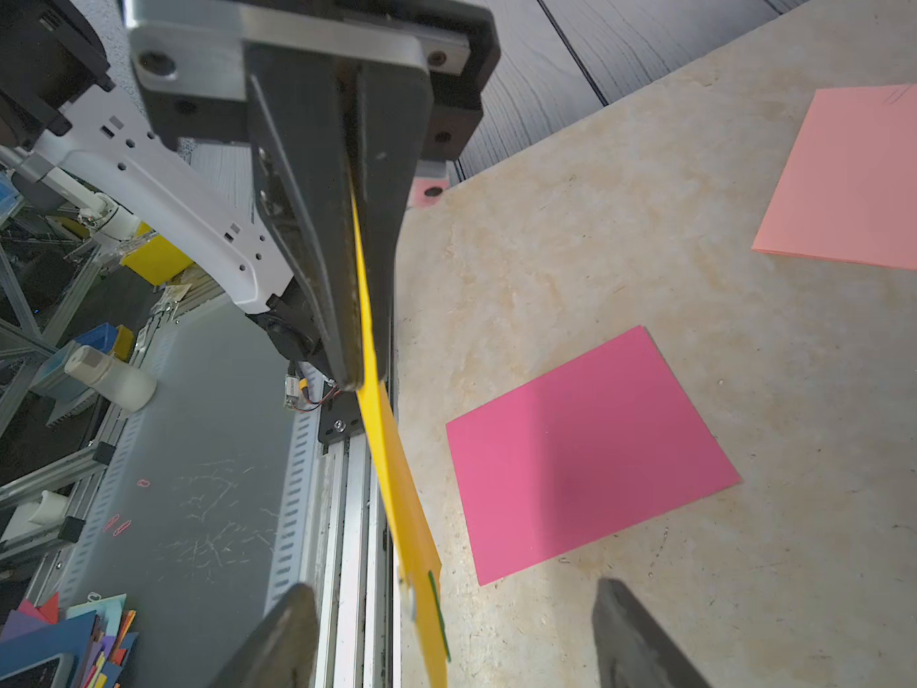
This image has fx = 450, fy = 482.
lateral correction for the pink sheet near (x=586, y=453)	Right
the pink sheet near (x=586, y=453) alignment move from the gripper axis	Right by 0.104 m and down by 0.157 m
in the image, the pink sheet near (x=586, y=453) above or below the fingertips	Above
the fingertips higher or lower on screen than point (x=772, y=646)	Higher
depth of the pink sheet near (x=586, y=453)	0.369 m
